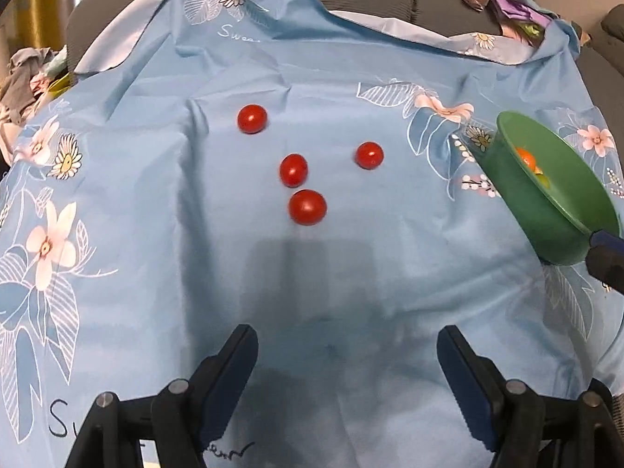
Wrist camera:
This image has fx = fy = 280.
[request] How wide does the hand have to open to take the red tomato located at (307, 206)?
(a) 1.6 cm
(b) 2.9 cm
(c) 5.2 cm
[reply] (b)
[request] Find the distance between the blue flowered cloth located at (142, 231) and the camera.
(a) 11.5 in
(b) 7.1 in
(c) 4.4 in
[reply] (b)
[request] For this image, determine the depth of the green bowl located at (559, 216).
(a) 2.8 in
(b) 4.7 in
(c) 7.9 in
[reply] (c)
